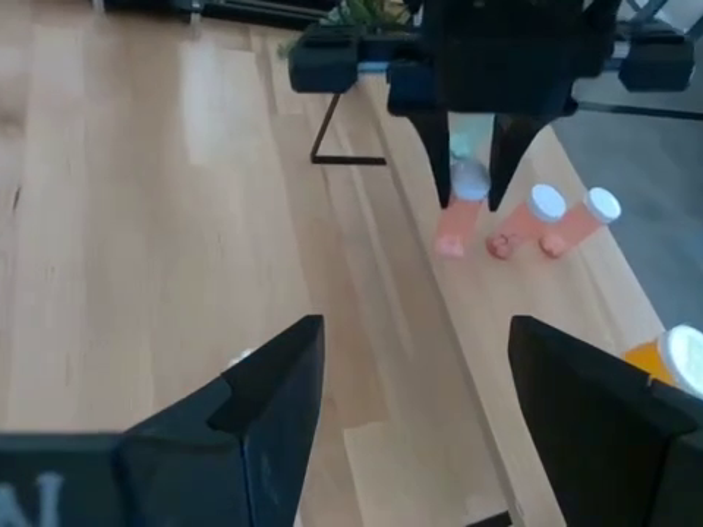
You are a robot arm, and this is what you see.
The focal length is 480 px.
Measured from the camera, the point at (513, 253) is 358 millimetres away.
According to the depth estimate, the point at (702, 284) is 2170 millimetres from the camera.
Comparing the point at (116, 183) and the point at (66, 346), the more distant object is the point at (116, 183).
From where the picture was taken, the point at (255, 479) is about 67 millimetres away.
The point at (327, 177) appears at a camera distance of 540 millimetres.
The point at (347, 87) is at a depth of 220 millimetres.
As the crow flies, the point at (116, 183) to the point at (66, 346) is 163 millimetres.
